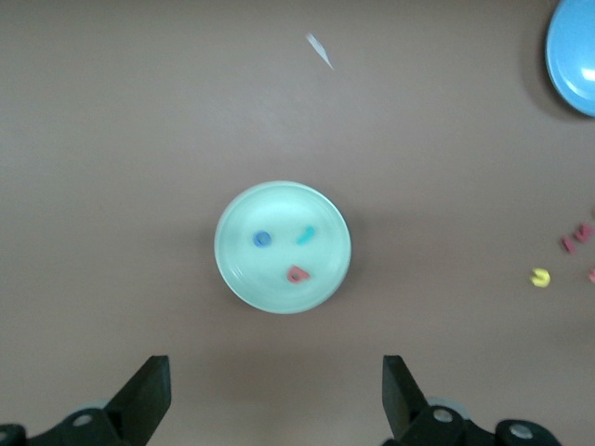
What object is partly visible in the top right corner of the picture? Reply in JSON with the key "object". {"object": "blue plate or bowl"}
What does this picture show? A robot gripper's dark fingers reach in from the bottom edge over a plain grayish-brown surface with a pale green plate holding three small colorful pieces, part of a blue dish, and a few more small pieces scattered on the right.
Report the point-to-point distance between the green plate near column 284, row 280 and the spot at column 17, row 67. 47.9 centimetres
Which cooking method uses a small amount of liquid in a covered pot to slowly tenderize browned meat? Braising
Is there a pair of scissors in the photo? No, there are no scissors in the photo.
